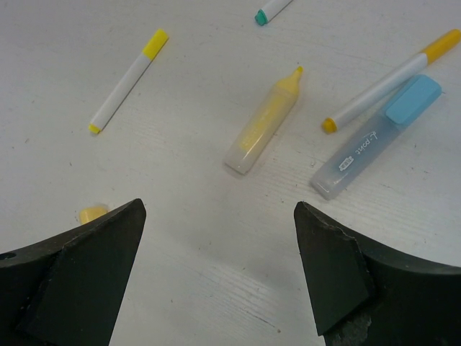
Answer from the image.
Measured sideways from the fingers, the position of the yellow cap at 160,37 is 6.4cm to the left.
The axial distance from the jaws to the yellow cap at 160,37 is 20.1cm.
